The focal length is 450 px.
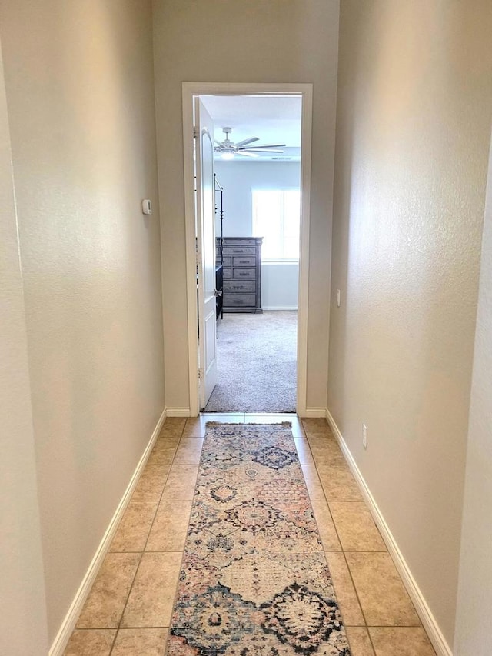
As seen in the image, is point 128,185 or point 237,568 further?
point 128,185

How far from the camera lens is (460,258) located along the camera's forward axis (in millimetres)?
1321

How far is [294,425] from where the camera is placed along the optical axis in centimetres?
332

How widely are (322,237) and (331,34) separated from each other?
132cm

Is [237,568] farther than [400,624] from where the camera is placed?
Yes

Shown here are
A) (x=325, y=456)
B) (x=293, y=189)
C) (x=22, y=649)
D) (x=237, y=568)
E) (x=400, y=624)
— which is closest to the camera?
(x=22, y=649)

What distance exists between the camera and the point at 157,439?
3.10 metres

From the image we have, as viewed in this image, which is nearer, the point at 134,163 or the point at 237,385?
the point at 134,163

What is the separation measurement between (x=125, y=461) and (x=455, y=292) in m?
1.76

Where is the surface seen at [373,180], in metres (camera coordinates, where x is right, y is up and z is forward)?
(0.63, 0.72, 2.21)

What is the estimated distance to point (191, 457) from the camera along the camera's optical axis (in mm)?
2826

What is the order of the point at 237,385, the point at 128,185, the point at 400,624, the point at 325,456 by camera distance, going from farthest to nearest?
1. the point at 237,385
2. the point at 325,456
3. the point at 128,185
4. the point at 400,624

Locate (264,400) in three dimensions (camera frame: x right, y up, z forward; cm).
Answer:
(16, -61, 380)

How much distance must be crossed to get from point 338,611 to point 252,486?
914 mm

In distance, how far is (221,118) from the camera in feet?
17.2

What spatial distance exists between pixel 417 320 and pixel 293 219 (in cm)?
715

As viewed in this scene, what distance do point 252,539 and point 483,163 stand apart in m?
1.72

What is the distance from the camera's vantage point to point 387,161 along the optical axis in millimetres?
1987

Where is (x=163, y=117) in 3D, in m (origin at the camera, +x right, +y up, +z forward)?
(-0.57, 1.45, 3.10)

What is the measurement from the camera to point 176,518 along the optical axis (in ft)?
7.21

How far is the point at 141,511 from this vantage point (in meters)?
2.26

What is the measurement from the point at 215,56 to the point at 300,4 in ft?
2.12

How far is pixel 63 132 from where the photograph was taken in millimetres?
1518
